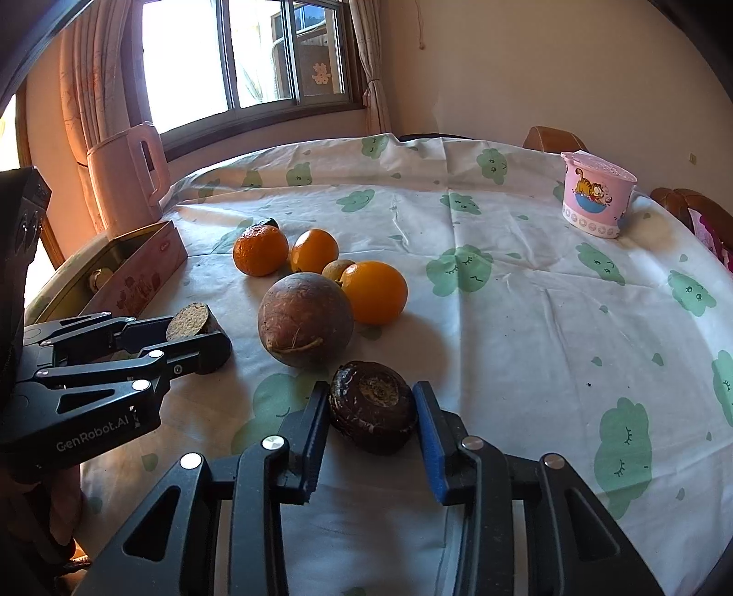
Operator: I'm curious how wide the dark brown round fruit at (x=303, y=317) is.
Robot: 4.5 cm
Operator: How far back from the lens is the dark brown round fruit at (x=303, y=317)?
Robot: 11.8 cm
